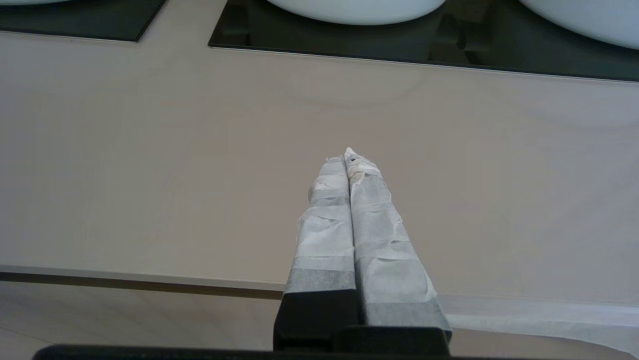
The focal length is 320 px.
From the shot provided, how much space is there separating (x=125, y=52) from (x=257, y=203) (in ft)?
0.838

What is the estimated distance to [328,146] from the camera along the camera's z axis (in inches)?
11.69

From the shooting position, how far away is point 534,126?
32.1cm

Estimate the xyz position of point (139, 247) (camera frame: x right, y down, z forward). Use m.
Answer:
(-0.136, 0.050, 0.238)

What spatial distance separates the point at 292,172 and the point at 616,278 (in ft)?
0.859

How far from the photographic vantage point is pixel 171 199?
261 mm

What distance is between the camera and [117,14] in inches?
15.57

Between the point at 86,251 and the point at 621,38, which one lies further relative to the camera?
the point at 621,38

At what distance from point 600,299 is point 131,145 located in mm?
396

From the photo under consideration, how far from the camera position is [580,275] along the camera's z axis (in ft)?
0.783

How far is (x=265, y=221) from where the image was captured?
0.253 metres

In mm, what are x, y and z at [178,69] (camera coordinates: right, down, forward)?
(-155, -121, 348)

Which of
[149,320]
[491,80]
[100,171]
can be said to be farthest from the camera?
[491,80]

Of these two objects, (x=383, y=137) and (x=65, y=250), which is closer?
(x=65, y=250)

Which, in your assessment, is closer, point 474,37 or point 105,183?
point 105,183

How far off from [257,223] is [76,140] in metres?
0.192

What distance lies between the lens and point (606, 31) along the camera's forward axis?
1.258 ft

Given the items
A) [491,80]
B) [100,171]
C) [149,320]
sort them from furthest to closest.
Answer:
[491,80] > [100,171] > [149,320]

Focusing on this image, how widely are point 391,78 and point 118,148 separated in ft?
0.917

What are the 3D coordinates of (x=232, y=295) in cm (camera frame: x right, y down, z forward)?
(-6.2, 8.0, 22.3)

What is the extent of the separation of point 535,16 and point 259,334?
1.676ft

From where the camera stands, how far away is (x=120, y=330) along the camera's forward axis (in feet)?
0.692

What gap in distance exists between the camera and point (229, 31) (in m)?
0.385
